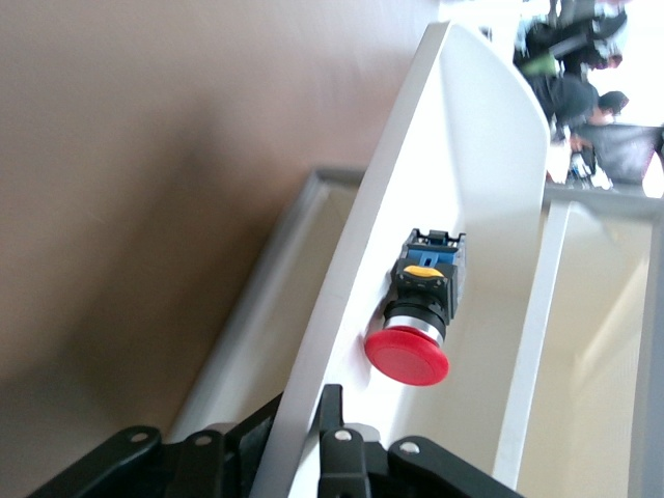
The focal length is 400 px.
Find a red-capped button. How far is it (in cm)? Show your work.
Location: (409, 357)
Endpoints: (373, 333), (442, 379)
Size in the image = √((442 - 373)² + (379 - 333)²) = 83 px
True size ≈ 3.8 cm
Depth = focal length × true size / size in the image = 400 × 3.8 / 83 = 18.3 cm
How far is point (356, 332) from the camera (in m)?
0.190
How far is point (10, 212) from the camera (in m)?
0.183
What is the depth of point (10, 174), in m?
0.180
